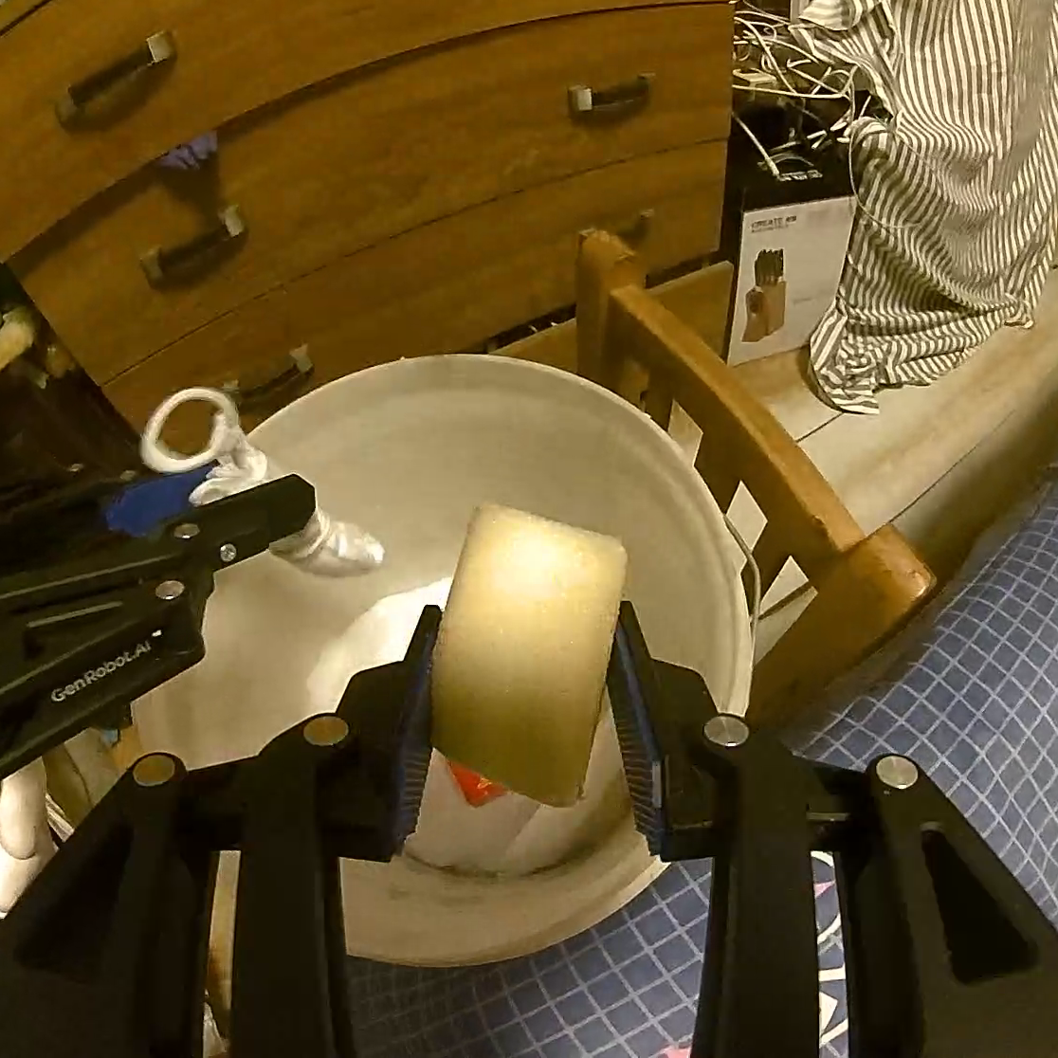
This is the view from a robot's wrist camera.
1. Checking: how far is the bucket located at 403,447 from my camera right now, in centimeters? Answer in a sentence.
The depth of the bucket located at 403,447 is 26.3 cm.
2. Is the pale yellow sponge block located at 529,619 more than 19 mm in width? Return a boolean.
True
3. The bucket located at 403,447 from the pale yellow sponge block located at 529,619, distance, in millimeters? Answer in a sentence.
From the bucket located at 403,447 to the pale yellow sponge block located at 529,619 it is 163 mm.
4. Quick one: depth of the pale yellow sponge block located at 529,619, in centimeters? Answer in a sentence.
In this image, the depth of the pale yellow sponge block located at 529,619 is roughly 11.6 cm.
